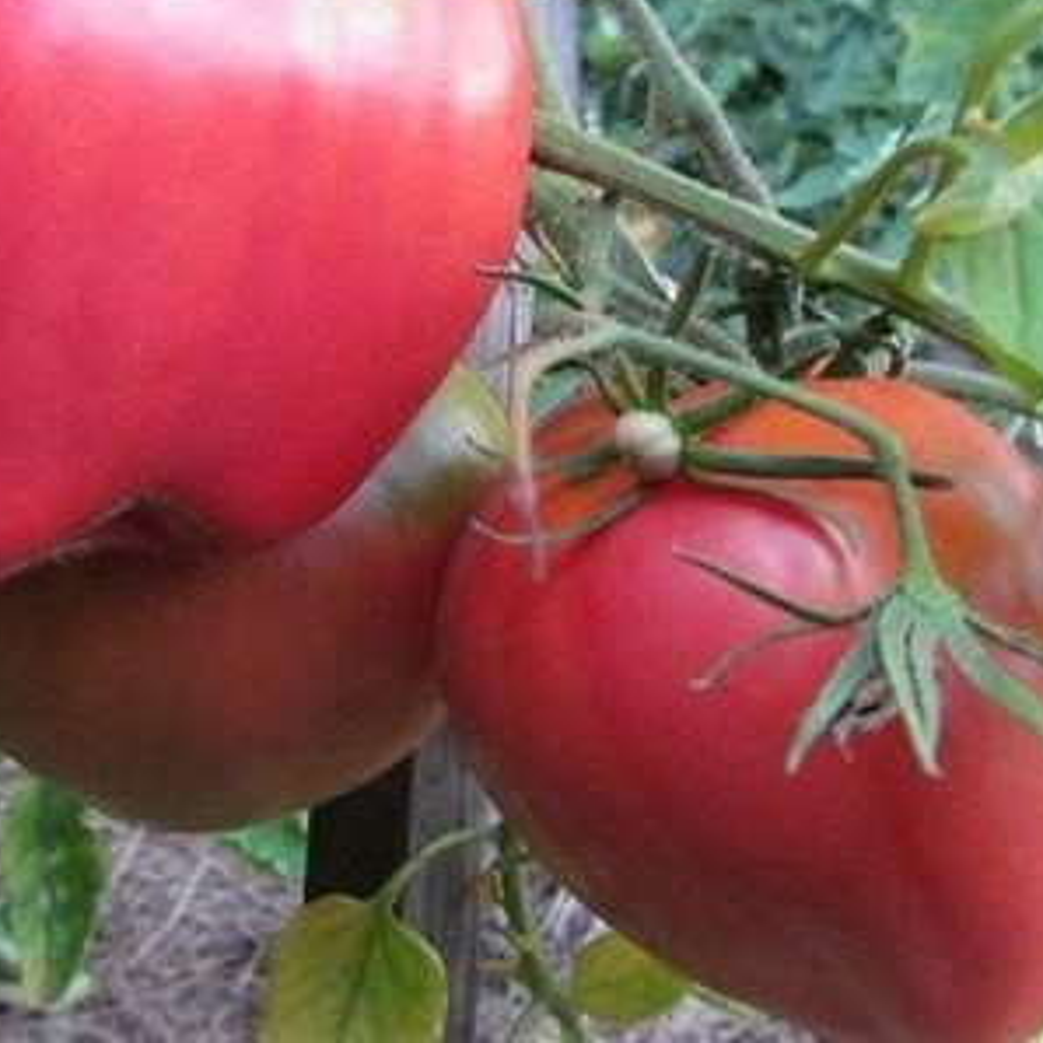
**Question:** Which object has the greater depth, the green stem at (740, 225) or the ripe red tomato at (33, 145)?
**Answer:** The green stem is further away.

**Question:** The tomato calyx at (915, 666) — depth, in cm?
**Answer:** Depth: 40.7 centimetres.

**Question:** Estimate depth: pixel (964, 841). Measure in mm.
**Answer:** Pixel (964, 841) sits about 421 millimetres away.

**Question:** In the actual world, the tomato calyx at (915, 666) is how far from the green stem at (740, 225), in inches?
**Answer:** Estimated: 2.8 inches.

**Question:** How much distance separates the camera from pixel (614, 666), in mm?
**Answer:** Depth: 432 millimetres.

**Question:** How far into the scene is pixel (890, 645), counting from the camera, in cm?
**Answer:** 40.6 centimetres from the camera.

